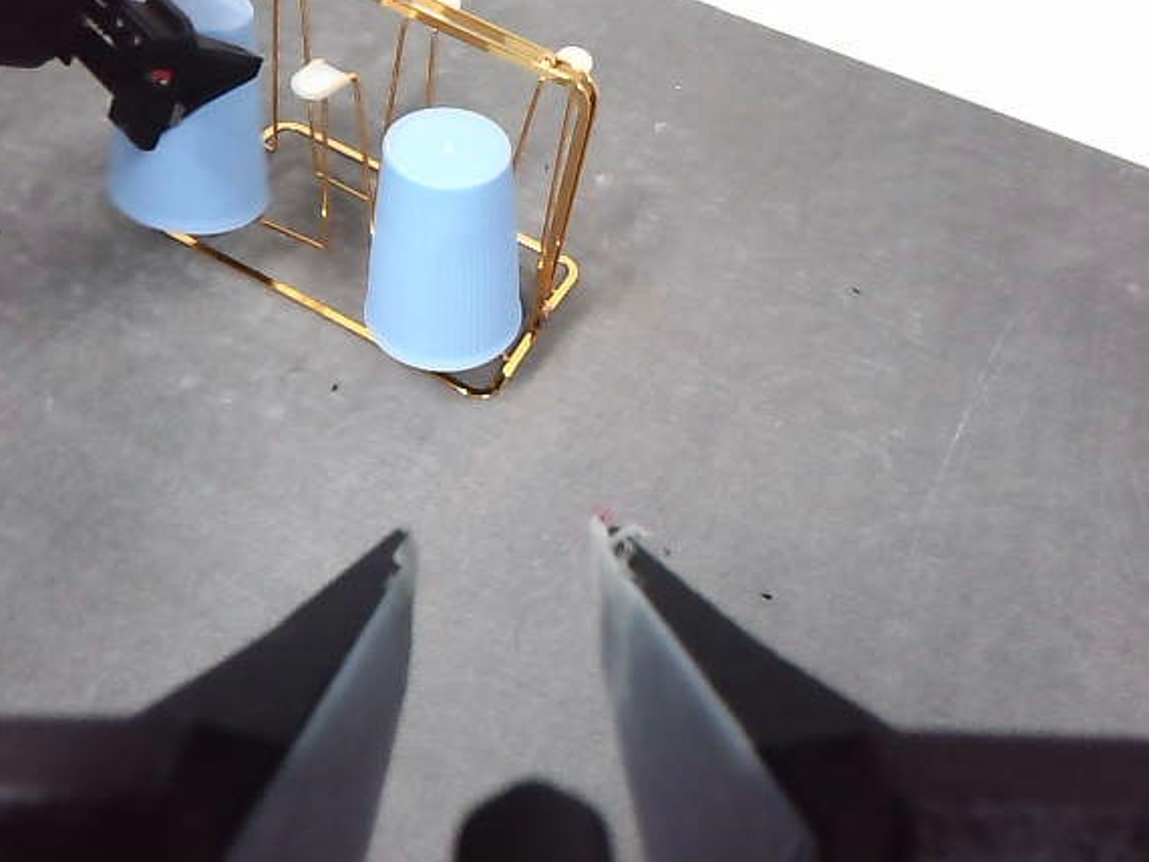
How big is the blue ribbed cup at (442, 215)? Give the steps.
True span ≈ 12.4 cm
Edge pixels: (442, 107), (442, 369)
Span in the image = 369 - 107 = 262 px
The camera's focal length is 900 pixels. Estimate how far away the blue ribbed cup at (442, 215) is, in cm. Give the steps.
Distance from the camera = focal length · true span / span in the image = 900 · 12.4 / 262 = 42.6 cm
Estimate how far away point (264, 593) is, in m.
0.410
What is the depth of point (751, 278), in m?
0.585
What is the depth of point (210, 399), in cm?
46.6
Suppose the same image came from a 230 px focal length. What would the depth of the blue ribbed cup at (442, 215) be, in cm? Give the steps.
Distance from the camera = focal length · true span / span in the image = 230 · 12.4 / 262 = 10.9 cm
